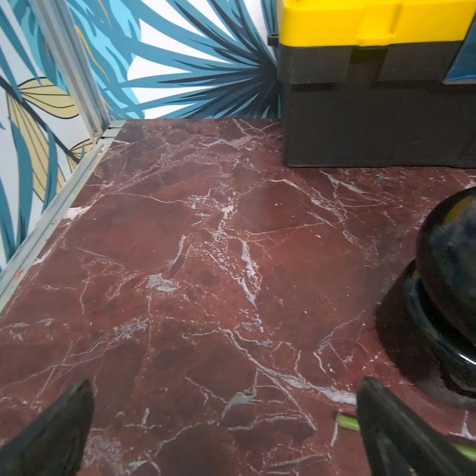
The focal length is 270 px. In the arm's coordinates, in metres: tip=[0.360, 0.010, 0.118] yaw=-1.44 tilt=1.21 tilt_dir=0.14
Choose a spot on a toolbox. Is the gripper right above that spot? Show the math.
Toolbox: pixel (411, 81)
Where the gripper would land: (228, 439)
Error right in the image ≈ 0.171 m
Error up in the image ≈ 0.236 m
Image right, in the arm's axes = (cos(yaw), sin(yaw)) = (cos(-1.44), sin(-1.44)) = (0.130, -0.991)
Image up, in the arm's axes = (-sin(yaw), cos(yaw)) = (0.991, 0.130)
Move = error right * image right + error up * image up = 0.171 * (0.130, -0.991) + 0.236 * (0.991, 0.130) = (0.256, -0.139) m
New position = tip + move = (0.360, 0.010) + (0.256, -0.139) = (0.616, -0.129) m
Distance to move = sqrt(0.256^2 + (-0.139)^2) = 0.291 m
Lined up (within 0.02 m)? 0.291 >= 0.02, so no
